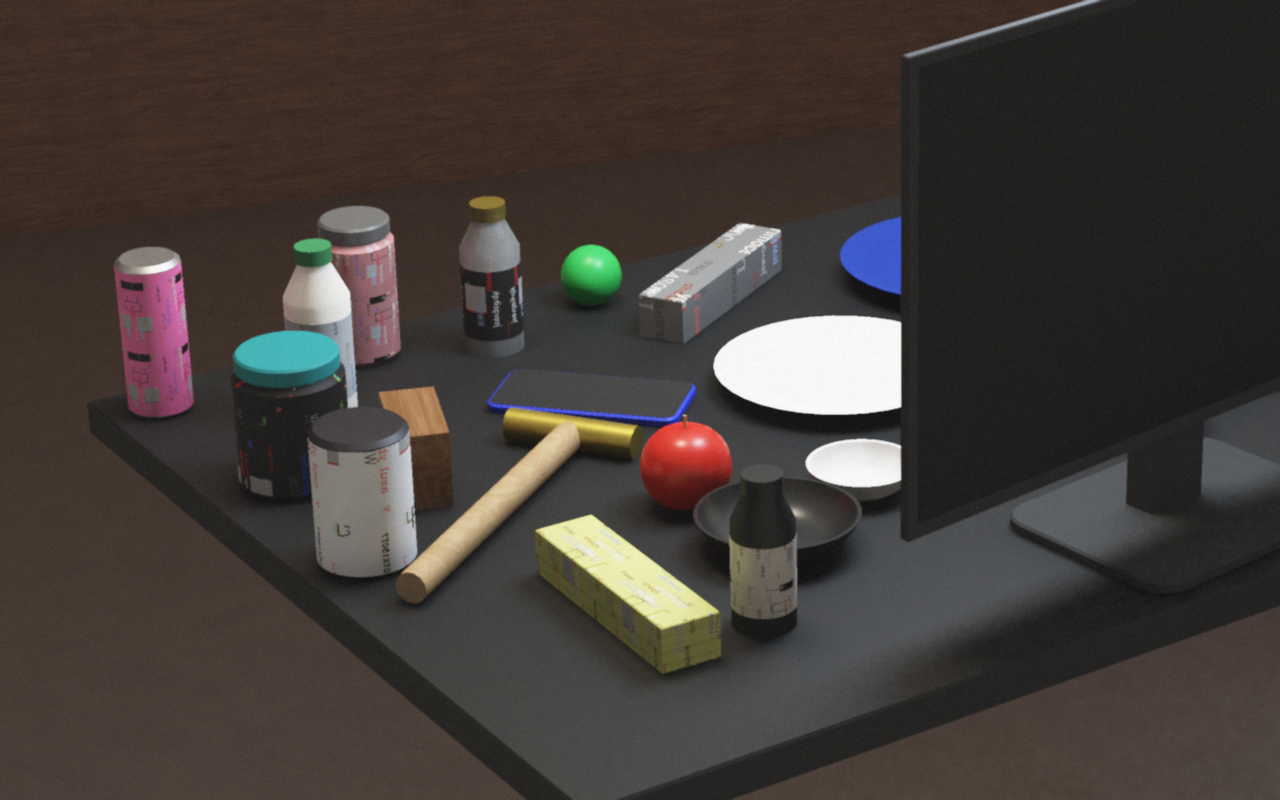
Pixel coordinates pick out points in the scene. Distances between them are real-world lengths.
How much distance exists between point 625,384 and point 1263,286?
21.59 inches

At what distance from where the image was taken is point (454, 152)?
5.89 m

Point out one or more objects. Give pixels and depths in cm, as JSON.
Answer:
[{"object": "jar", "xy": [366, 278], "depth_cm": 275.9}]

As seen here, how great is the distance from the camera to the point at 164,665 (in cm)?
427.7

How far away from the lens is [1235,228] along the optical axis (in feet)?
7.93

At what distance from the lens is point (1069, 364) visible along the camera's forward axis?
7.691ft

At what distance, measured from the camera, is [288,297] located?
266.8 centimetres

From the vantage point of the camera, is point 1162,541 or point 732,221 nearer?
point 1162,541

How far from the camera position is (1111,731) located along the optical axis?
404.7 centimetres

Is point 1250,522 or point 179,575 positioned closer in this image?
point 1250,522

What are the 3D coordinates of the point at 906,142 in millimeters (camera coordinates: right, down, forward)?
(175, -169, 2177)

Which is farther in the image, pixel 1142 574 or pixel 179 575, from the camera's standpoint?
pixel 179 575

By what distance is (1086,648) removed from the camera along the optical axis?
232.0 centimetres

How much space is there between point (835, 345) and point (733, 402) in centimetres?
13.1

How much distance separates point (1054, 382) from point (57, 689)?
2185 millimetres

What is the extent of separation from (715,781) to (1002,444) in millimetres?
334

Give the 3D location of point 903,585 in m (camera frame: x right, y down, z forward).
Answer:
(0.190, 0.134, 2.399)

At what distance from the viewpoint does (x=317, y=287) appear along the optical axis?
2.66 metres
